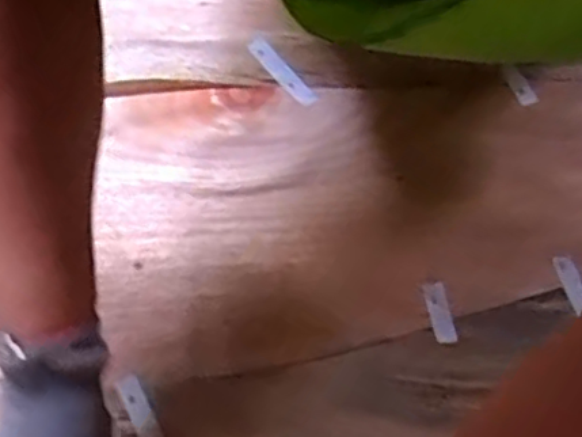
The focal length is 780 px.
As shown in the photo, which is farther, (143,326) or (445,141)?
(445,141)

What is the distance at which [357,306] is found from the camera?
50.8cm

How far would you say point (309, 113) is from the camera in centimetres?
54.7

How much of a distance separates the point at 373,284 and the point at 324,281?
3.2 cm

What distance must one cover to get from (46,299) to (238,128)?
225 millimetres

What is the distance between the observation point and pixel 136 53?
0.55 metres

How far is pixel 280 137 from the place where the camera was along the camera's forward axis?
0.54 metres

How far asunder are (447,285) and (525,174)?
0.337 feet

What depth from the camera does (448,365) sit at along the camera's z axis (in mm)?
494

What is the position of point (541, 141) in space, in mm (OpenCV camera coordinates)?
(175, -54, 559)

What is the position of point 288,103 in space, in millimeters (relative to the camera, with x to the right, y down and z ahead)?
(-2, -81, 548)

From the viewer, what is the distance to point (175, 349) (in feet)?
1.58

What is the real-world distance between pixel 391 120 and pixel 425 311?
137mm

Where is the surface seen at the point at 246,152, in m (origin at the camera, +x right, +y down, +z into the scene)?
(-0.031, -0.045, 0.531)

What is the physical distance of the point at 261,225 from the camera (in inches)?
20.31

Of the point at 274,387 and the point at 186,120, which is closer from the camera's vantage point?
the point at 274,387

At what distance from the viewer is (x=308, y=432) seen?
47.8 cm

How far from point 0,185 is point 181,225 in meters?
0.18

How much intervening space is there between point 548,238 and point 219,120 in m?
0.23

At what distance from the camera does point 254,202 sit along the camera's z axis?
52.1 centimetres
